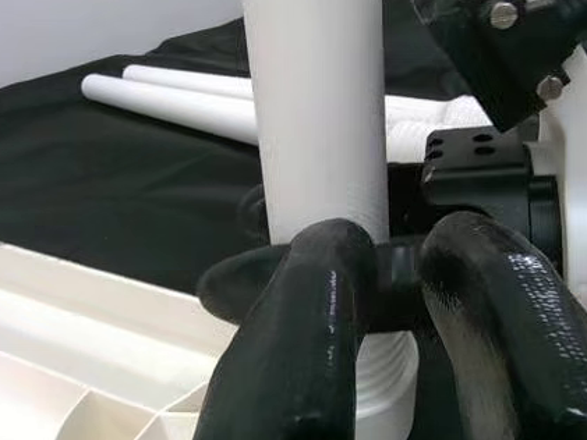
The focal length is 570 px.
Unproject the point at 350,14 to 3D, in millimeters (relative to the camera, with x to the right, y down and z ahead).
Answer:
(15, -53, 143)

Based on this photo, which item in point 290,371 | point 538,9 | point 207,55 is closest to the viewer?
point 290,371

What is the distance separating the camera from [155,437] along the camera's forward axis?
178 mm

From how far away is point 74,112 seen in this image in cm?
54.7

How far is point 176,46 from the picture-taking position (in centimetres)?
65.4

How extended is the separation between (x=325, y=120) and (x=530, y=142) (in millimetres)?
66

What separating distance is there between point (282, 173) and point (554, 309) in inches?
4.00

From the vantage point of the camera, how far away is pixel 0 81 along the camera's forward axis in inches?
20.93

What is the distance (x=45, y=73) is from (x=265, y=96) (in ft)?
1.58

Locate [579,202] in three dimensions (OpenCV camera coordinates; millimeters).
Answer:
(76, -5, 142)

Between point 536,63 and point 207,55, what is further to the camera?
point 207,55

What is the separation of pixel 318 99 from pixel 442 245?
0.07 metres

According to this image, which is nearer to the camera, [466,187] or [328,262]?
[328,262]

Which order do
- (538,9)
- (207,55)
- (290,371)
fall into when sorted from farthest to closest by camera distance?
(207,55) > (538,9) > (290,371)

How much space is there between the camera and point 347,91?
0.15 m

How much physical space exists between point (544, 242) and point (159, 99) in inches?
16.08

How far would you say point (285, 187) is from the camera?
0.16m

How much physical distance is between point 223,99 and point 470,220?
39.3cm

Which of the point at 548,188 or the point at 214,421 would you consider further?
the point at 548,188

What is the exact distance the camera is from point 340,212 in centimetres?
15.6

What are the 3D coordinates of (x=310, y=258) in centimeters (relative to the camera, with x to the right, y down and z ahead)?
(0.3, 0.5, 8.0)

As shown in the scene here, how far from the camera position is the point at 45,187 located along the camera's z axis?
455 millimetres

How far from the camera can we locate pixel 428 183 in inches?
6.33
